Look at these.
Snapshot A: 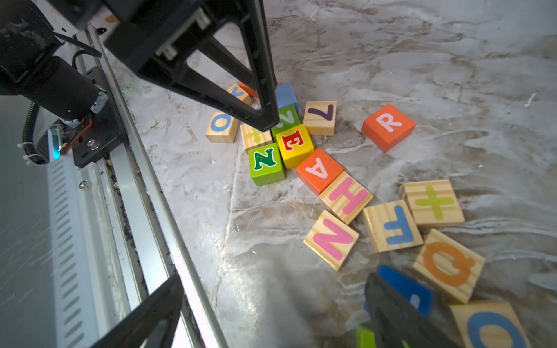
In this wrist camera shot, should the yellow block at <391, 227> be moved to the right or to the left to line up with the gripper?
left

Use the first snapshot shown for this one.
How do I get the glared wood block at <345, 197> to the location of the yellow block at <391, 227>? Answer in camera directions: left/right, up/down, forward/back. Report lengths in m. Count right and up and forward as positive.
0.027, -0.018, -0.015

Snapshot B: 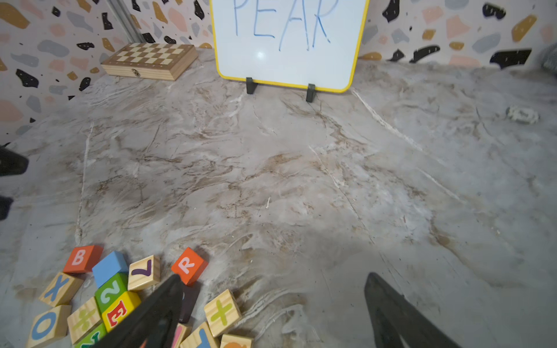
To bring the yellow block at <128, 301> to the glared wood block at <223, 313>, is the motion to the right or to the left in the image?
right

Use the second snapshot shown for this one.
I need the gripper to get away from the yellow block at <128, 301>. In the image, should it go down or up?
up

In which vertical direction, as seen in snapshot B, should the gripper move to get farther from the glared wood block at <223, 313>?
up

